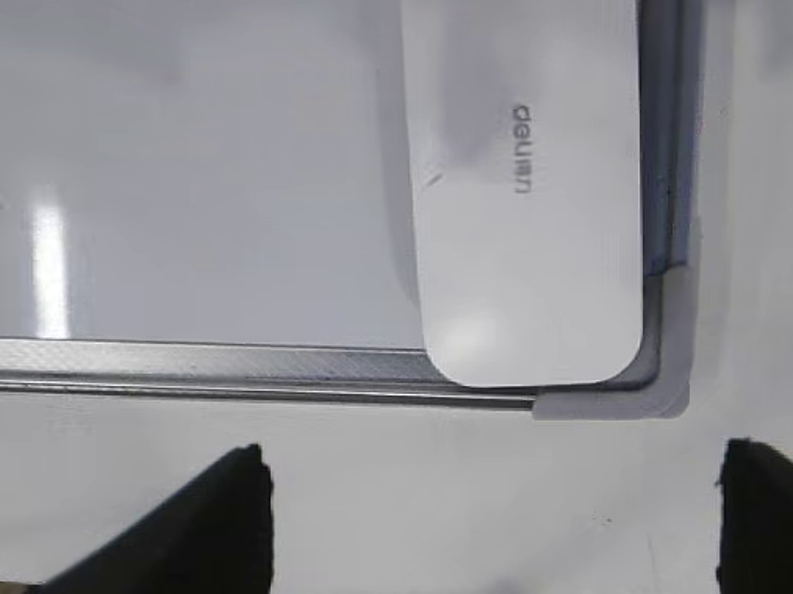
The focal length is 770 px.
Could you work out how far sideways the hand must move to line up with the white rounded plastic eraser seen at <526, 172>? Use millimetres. 13mm to the right
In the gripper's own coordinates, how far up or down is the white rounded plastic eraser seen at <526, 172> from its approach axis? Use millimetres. 20mm up
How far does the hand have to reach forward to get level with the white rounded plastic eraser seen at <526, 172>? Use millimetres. 133mm
